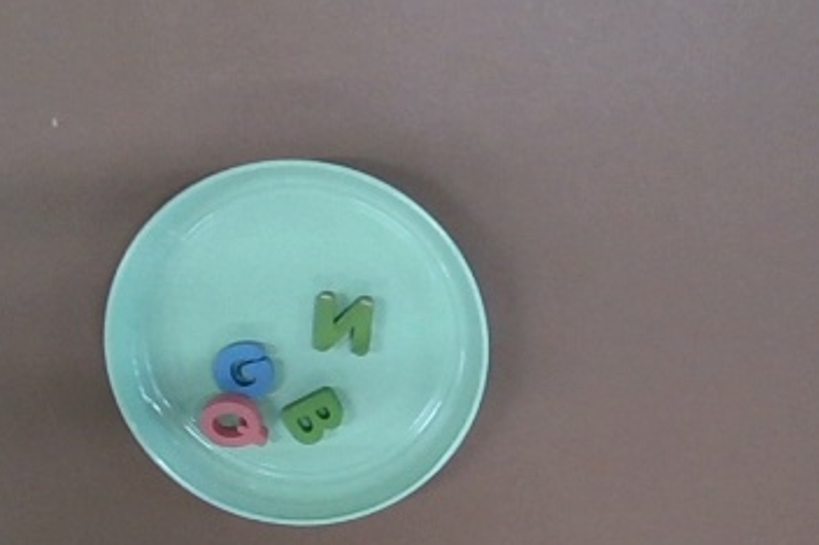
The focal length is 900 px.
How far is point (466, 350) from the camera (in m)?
0.485
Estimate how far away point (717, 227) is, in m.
0.490
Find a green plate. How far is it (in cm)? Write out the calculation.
Location: (233, 262)
Endpoints: (105, 342), (487, 342)
Size in pixels = 487 − 105 = 382 px
Physical size ≈ 19.7 cm
Depth = focal length × physical size / size in pixels = 900 × 19.7 / 382 = 46.4 cm
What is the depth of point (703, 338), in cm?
50.6
